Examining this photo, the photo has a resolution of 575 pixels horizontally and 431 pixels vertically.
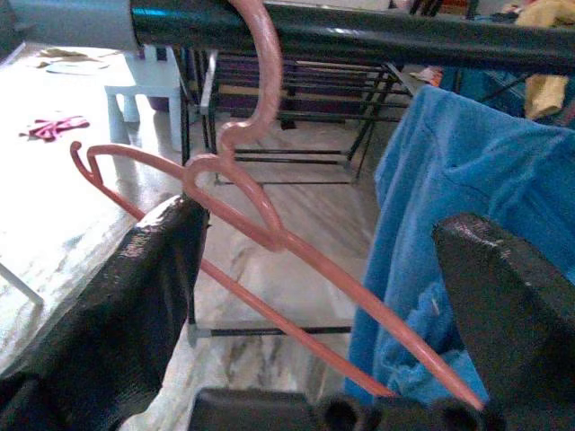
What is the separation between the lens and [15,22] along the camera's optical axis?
10.5 cm

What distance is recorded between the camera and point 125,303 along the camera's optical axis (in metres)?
0.060

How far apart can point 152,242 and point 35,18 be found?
8.5 centimetres

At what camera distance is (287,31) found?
12.6 cm

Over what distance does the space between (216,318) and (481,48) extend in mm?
914

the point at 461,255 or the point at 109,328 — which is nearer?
the point at 109,328

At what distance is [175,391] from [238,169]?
820 millimetres

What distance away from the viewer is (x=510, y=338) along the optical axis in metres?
0.070

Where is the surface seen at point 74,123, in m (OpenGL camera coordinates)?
(-0.915, 0.374, -1.546)

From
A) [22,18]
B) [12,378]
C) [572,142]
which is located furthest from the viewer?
[572,142]

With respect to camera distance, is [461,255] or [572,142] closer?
[461,255]

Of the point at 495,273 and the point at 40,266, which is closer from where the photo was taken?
the point at 495,273

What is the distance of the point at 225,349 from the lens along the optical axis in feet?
2.900

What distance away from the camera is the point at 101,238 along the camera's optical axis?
43.44 inches

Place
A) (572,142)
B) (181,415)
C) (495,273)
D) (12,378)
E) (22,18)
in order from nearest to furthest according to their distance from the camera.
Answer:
(12,378)
(495,273)
(22,18)
(572,142)
(181,415)

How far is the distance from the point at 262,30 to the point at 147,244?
75 mm

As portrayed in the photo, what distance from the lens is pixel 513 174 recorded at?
0.815 feet

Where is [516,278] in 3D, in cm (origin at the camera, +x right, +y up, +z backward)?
(4.3, -1.3, -6.8)

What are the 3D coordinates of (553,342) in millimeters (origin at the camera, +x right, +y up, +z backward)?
(44, -22, -60)

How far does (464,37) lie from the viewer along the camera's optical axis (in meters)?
0.133

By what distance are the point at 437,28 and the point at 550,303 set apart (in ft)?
0.352

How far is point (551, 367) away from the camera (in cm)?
6.2

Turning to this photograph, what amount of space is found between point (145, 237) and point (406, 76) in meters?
1.010
